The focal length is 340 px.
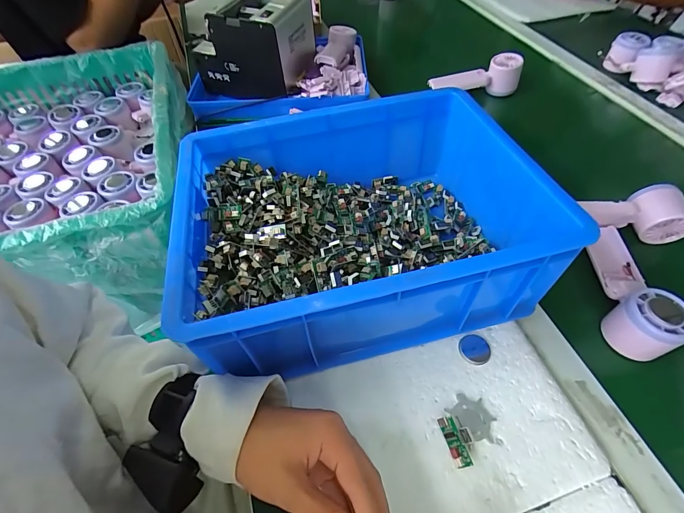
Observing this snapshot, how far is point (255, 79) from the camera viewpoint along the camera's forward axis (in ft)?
1.893

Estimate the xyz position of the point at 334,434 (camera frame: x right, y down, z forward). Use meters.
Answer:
(-0.006, 0.130, 0.251)

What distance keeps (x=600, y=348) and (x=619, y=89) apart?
1.746 ft

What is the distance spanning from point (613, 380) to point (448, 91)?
37.9 cm

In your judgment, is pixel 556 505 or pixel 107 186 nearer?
pixel 556 505

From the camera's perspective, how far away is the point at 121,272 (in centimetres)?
44.8

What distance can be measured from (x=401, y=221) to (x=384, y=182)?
84mm

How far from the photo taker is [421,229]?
401mm

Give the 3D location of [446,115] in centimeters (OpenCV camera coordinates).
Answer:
(13.0, -17.5, 42.0)

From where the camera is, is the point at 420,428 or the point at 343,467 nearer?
the point at 343,467

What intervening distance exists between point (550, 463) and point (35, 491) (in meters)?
0.361

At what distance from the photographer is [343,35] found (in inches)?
25.62

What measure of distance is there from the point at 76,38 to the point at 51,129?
0.192 metres

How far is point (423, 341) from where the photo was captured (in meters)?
0.344

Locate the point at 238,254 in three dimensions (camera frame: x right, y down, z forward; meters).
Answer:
(-0.092, -0.002, 0.305)

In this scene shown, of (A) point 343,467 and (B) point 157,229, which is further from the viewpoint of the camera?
(B) point 157,229

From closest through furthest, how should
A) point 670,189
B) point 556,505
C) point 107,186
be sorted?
1. point 556,505
2. point 670,189
3. point 107,186

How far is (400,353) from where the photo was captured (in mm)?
346

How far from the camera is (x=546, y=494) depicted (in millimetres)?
276

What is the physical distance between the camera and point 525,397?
31.8 cm

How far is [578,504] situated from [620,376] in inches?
6.88

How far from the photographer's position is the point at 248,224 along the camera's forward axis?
0.346 meters

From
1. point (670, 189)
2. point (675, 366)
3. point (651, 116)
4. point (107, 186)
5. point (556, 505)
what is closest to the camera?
point (556, 505)
